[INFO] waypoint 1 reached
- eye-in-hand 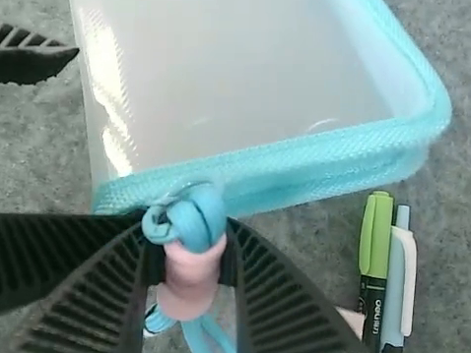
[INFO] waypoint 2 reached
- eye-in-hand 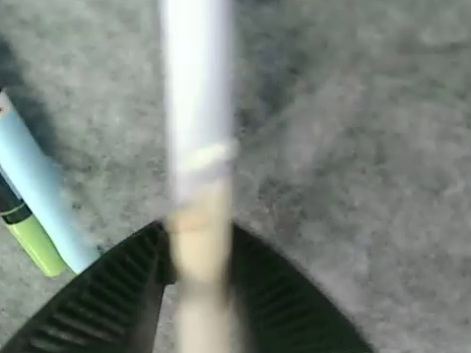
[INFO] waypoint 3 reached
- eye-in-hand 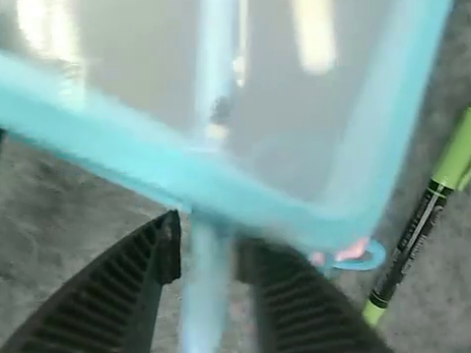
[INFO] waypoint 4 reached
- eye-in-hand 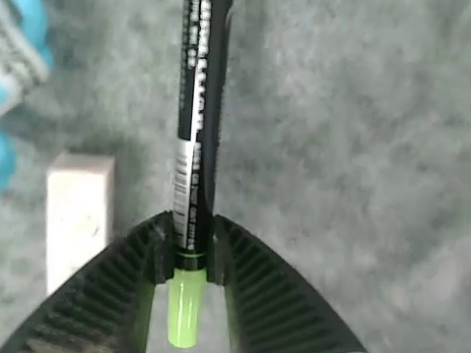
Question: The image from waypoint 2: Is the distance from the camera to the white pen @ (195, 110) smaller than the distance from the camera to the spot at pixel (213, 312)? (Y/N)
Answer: Y

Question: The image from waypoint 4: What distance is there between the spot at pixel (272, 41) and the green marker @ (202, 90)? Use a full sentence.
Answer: The 3D distance between the spot at pixel (272, 41) and the green marker @ (202, 90) comes to 29 millimetres.

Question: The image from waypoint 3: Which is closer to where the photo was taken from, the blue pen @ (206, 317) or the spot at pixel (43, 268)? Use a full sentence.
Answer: Of the blue pen @ (206, 317) and the spot at pixel (43, 268), the shallower in depth is the blue pen @ (206, 317).

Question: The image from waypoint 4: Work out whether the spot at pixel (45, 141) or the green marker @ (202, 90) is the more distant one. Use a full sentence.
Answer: Given the spot at pixel (45, 141) and the green marker @ (202, 90), the farther one from the lens is the spot at pixel (45, 141).

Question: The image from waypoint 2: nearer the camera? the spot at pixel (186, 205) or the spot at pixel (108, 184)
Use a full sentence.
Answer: The spot at pixel (186, 205) and the spot at pixel (108, 184) differ in depth, and the closer of them is the spot at pixel (186, 205).

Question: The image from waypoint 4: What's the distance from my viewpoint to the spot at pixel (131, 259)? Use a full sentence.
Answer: Measured from the camera, the spot at pixel (131, 259) is 108 millimetres away.

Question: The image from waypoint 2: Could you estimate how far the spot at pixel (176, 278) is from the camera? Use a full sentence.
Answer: The camera's distance to the spot at pixel (176, 278) comes out to 122 millimetres.

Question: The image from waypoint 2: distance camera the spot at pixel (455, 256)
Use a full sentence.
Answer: The distance from the camera to the spot at pixel (455, 256) is 135 millimetres.

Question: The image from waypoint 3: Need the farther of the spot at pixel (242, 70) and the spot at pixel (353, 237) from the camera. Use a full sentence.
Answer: Of the spot at pixel (242, 70) and the spot at pixel (353, 237), the one farther from the camera is the spot at pixel (242, 70).

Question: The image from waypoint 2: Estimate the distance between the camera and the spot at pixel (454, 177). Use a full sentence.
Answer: From where the picture was taken, the spot at pixel (454, 177) is about 118 millimetres away.

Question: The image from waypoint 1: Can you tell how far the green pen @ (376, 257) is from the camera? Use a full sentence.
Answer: The camera depth at the green pen @ (376, 257) is 211 millimetres.

